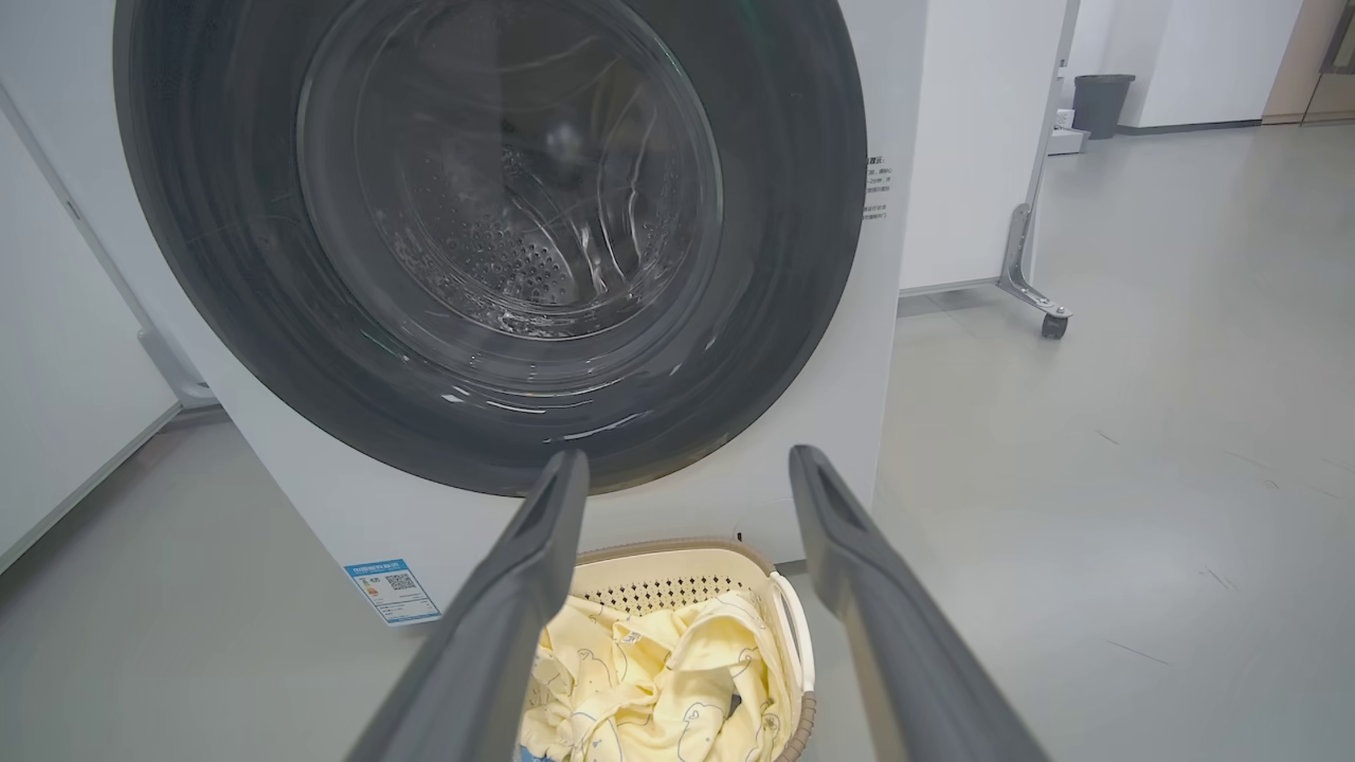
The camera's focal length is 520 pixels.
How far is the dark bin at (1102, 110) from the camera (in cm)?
249.4
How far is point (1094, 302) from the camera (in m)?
1.180
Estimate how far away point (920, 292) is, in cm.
117.9
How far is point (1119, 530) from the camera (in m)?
0.654
